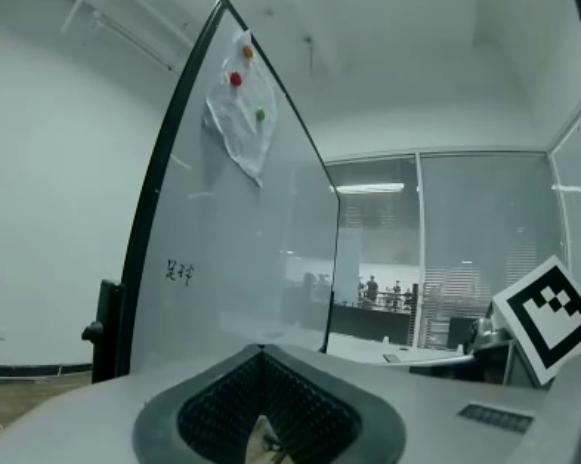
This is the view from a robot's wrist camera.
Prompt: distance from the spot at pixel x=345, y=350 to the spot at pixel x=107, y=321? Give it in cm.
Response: I get 154 centimeters.

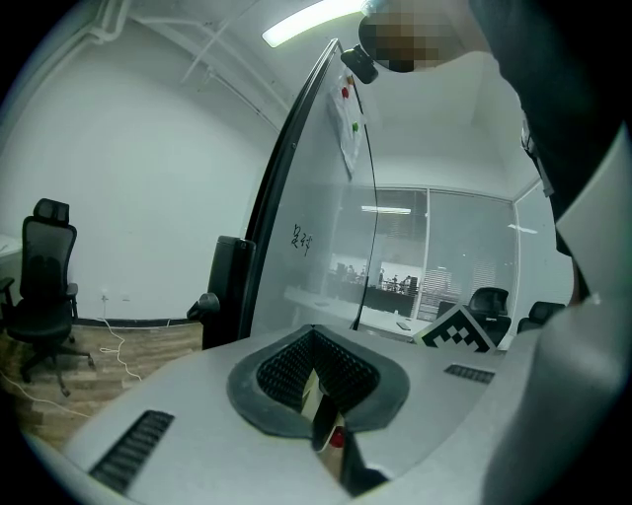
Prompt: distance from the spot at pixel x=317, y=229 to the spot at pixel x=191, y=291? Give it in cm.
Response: I get 205 centimeters.

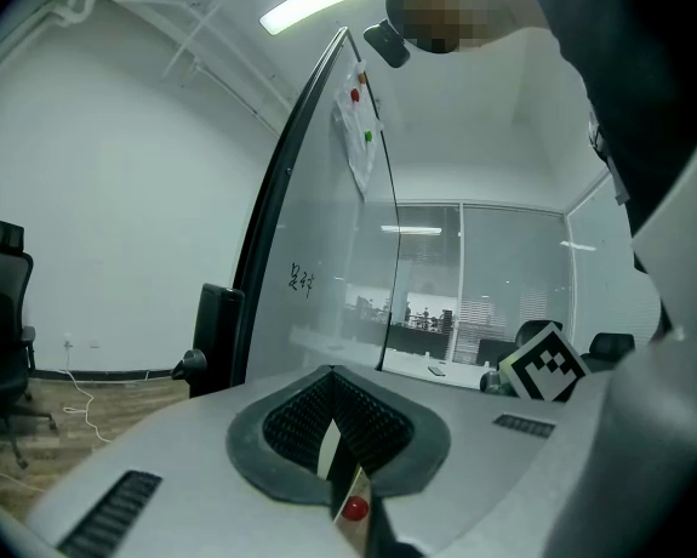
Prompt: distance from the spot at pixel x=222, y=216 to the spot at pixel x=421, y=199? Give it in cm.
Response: I get 223 centimeters.

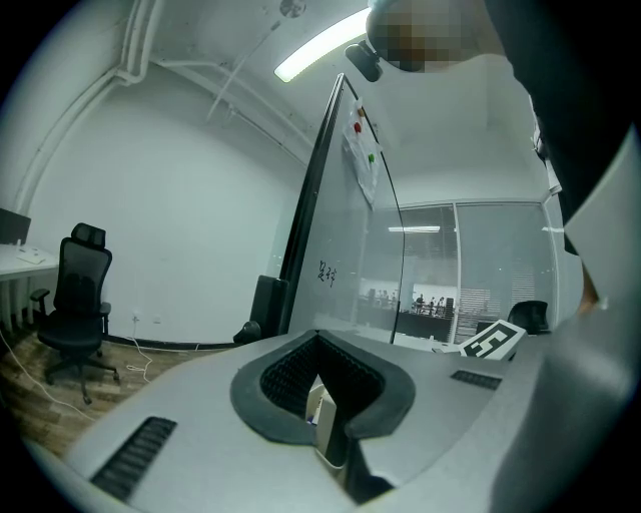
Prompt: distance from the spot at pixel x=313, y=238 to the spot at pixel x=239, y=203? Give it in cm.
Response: I get 209 centimeters.

